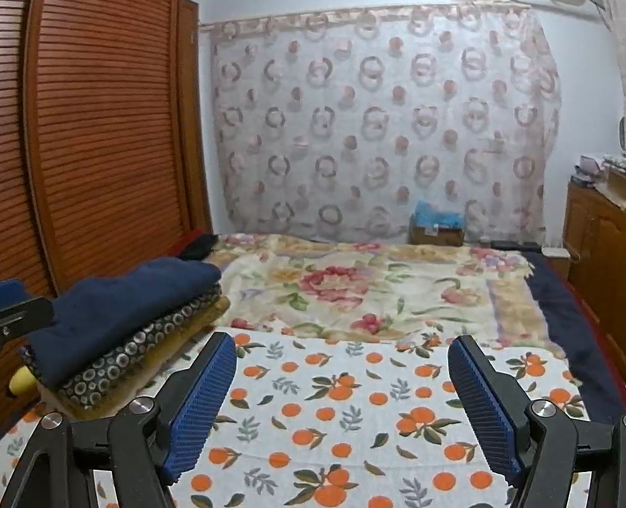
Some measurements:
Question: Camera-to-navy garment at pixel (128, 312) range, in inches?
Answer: approximately 15 in

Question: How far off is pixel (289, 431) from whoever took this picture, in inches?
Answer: approximately 13 in

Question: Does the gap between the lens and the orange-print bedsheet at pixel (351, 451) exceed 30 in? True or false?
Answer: false

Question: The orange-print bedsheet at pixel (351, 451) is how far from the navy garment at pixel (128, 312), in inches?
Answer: approximately 12 in

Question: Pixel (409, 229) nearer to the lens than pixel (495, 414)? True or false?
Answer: false

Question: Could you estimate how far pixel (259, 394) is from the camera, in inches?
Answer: approximately 15 in

